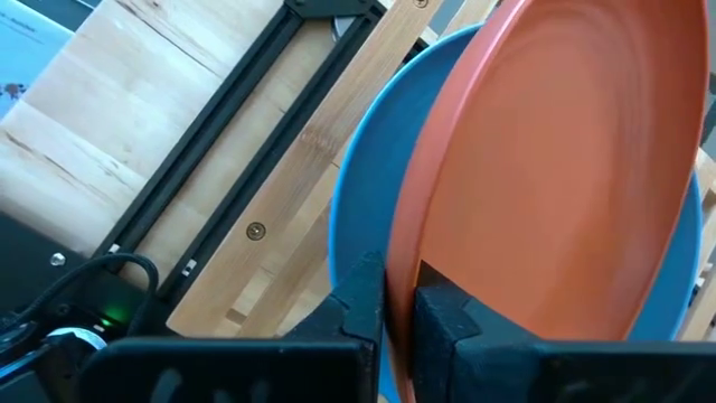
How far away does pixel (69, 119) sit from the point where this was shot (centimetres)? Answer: 29.3 cm.
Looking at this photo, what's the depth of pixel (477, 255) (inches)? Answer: 5.1 in.
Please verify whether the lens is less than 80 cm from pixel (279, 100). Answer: Yes.
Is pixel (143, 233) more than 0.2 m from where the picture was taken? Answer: Yes.
